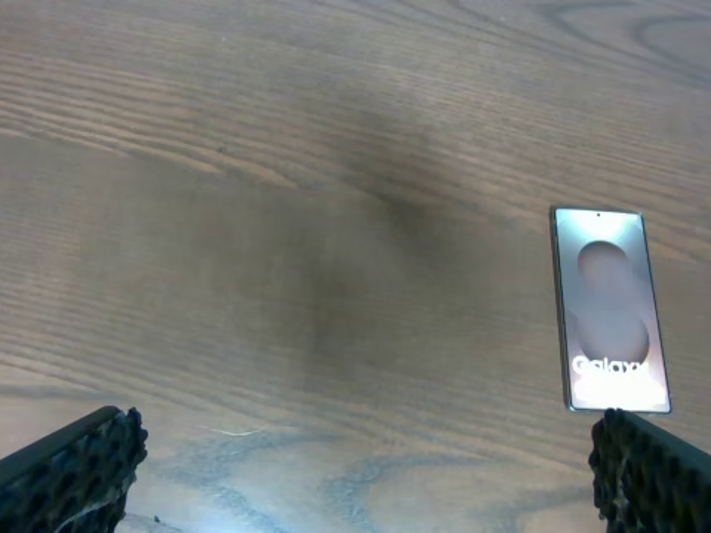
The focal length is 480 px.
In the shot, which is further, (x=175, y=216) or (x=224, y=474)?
(x=175, y=216)

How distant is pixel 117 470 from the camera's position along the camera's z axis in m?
0.094

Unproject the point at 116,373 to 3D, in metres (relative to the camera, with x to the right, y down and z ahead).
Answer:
(-0.167, 0.075, 0.338)

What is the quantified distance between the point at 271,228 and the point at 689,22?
1.584ft

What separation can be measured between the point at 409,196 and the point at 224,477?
251 millimetres

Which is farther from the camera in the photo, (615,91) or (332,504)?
(615,91)

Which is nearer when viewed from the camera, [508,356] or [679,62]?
[508,356]

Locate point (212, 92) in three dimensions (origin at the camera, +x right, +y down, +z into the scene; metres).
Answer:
(-0.125, -0.152, 0.423)

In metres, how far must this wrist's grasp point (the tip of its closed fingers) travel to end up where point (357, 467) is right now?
0.253

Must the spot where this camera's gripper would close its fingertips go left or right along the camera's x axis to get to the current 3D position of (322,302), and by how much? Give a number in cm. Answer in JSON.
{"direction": "left", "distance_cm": 2.7}

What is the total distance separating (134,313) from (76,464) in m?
0.296

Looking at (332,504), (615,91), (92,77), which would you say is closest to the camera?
(332,504)

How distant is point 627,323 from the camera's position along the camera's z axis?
37.1cm

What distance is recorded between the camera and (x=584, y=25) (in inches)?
18.80

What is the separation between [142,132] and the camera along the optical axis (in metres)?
0.406

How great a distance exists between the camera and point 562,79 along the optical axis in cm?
45.2

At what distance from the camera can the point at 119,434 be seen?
0.094 meters

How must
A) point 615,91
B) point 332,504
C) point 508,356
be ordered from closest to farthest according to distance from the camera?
point 332,504 → point 508,356 → point 615,91

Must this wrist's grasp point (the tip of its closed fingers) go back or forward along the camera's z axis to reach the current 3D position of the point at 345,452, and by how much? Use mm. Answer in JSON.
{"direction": "forward", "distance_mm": 234}

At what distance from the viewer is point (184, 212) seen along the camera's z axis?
383 millimetres

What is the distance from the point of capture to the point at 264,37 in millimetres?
448

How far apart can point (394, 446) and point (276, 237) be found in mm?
179

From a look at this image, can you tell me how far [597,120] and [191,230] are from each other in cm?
37.3

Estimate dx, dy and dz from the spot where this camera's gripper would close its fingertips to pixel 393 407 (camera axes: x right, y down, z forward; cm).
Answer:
(2.5, 6.6, 24.6)

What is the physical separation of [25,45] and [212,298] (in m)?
0.295

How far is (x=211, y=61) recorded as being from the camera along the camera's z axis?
17.11 inches

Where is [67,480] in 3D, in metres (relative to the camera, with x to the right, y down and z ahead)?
(-0.047, 0.035, 0.078)
